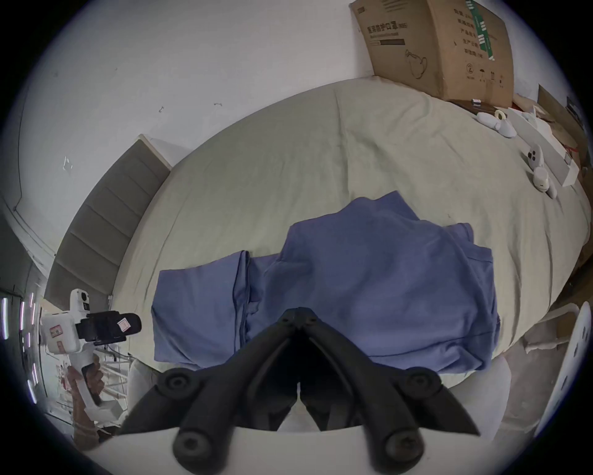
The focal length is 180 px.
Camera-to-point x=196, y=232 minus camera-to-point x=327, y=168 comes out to 5.6 cm.
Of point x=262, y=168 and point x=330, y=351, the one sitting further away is point x=262, y=168.
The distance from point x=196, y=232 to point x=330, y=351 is 37.7 cm.
